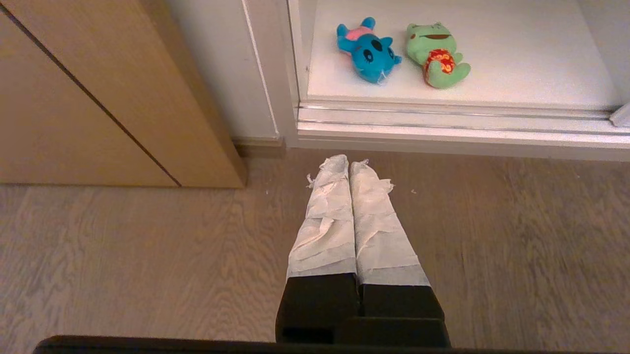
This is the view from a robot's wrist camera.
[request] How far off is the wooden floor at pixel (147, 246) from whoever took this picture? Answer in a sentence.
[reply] The estimated depth of the wooden floor at pixel (147, 246) from the camera is 29.7 in.
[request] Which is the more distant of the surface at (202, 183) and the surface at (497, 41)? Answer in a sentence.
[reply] Of the pair the surface at (202, 183) and the surface at (497, 41), the one farther out is the surface at (497, 41).
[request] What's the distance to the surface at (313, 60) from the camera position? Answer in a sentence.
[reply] Looking through the camera, the surface at (313, 60) is about 34.7 in away.
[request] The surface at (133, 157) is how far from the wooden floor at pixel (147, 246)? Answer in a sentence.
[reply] The segment joining the wooden floor at pixel (147, 246) and the surface at (133, 157) has a length of 8.9 in.
